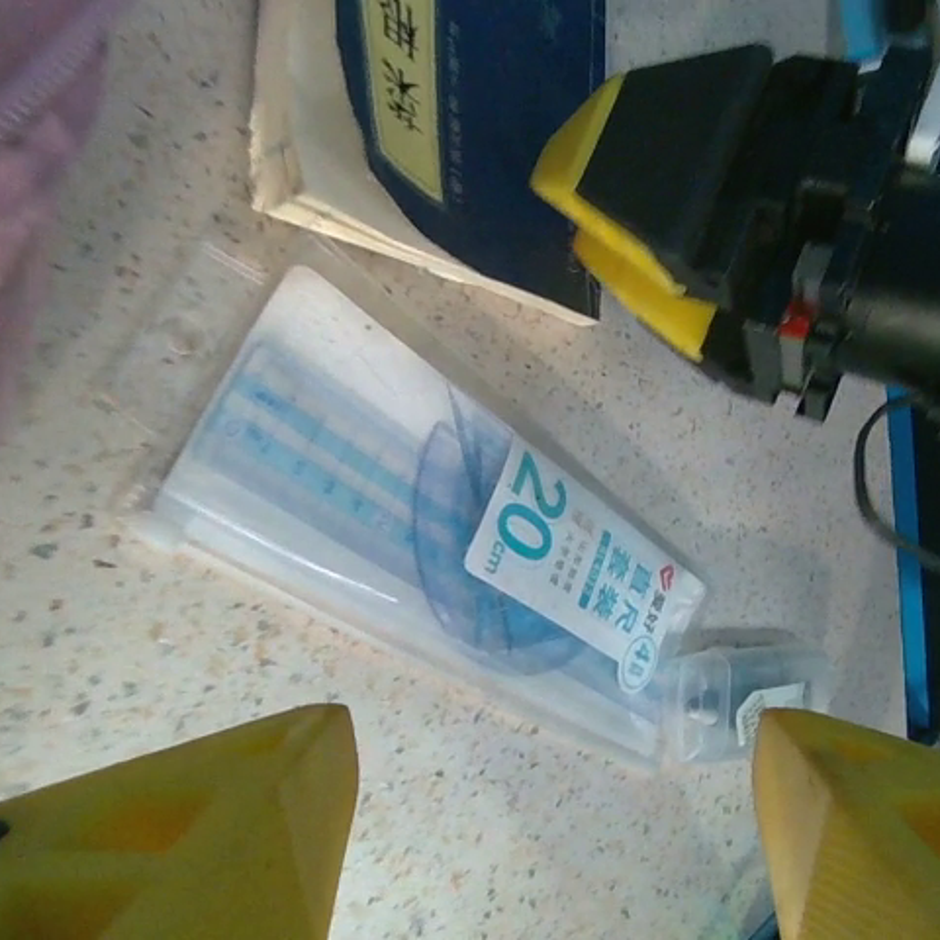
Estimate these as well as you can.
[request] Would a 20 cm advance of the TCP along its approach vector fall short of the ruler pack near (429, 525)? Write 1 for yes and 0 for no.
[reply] 0
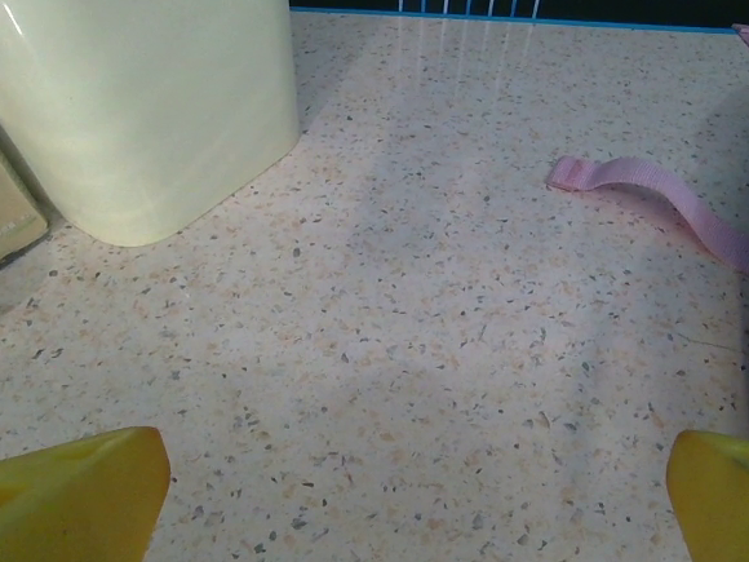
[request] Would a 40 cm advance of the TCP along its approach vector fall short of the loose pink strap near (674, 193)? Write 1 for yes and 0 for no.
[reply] 0
